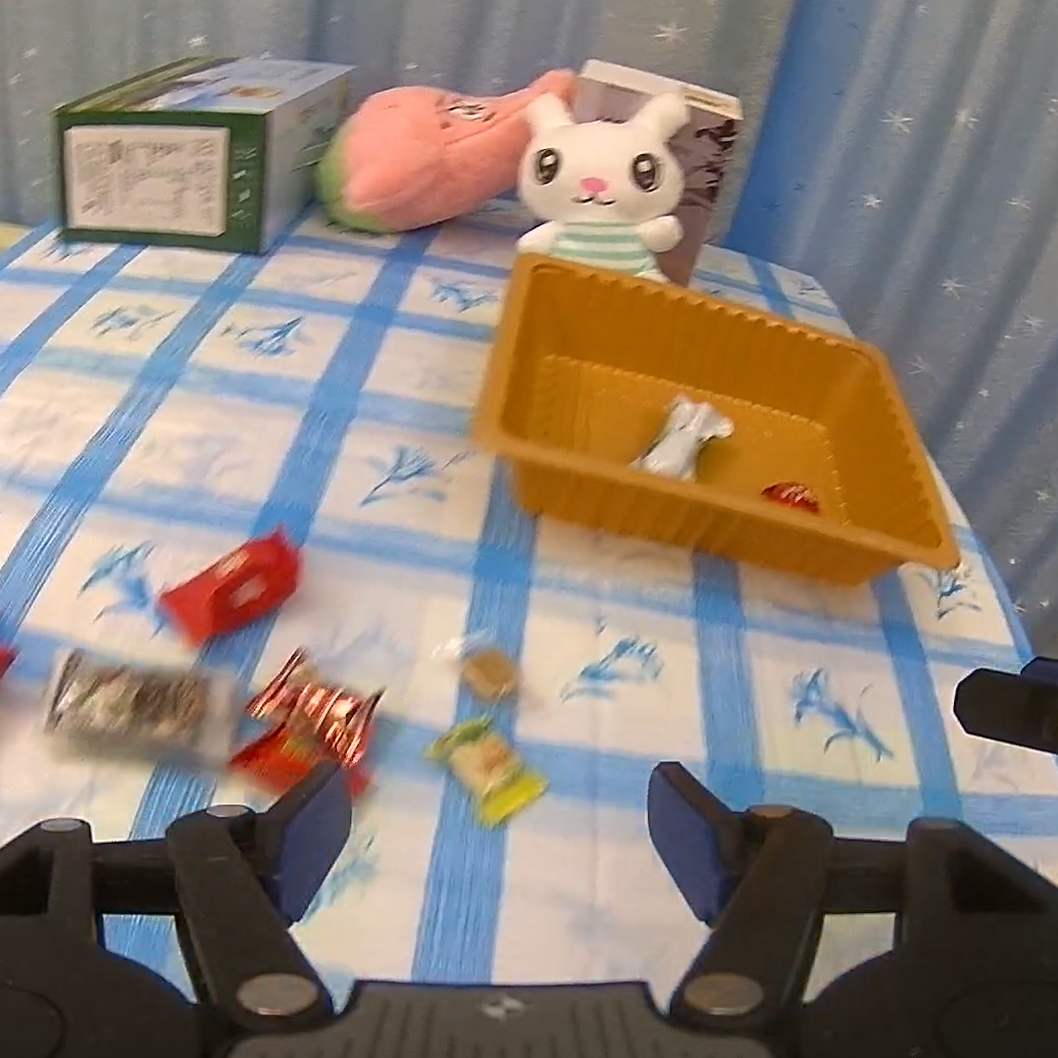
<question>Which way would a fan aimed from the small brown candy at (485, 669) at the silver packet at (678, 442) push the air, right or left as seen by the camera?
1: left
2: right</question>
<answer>2: right</answer>
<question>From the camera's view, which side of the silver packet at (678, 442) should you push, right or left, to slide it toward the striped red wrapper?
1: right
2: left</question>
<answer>1: right</answer>
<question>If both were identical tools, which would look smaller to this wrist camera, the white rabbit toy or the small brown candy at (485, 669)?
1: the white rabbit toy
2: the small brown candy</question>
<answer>1: the white rabbit toy</answer>
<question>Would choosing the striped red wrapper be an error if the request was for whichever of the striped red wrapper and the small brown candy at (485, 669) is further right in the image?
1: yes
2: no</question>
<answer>1: yes</answer>
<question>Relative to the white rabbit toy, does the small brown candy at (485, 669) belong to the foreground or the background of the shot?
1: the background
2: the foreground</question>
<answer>2: the foreground</answer>
